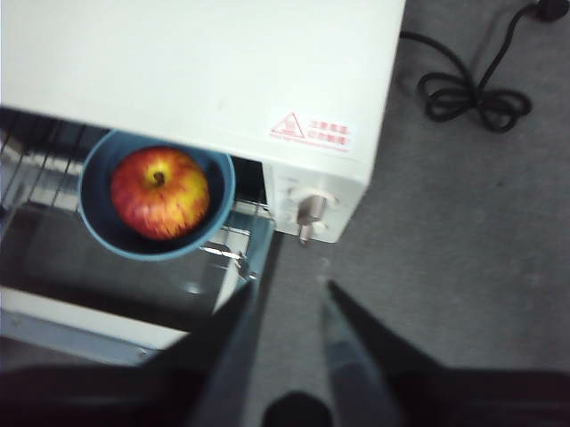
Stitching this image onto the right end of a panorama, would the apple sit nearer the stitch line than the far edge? yes
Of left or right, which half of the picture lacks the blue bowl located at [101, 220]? right
